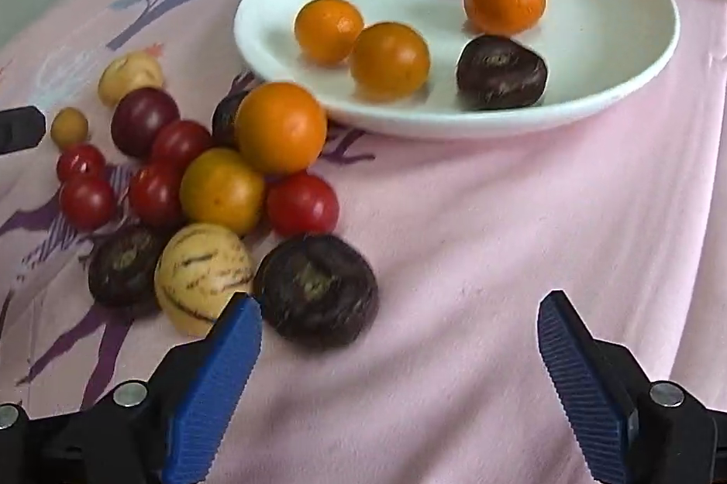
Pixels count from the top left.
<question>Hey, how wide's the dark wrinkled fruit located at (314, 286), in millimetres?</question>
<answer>42 mm</answer>
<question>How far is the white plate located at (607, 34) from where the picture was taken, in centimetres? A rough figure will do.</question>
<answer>25 cm</answer>
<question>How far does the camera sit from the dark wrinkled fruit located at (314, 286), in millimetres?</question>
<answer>153 mm</answer>
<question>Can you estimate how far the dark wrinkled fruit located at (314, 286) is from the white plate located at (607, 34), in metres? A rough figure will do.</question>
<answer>0.21 m</answer>
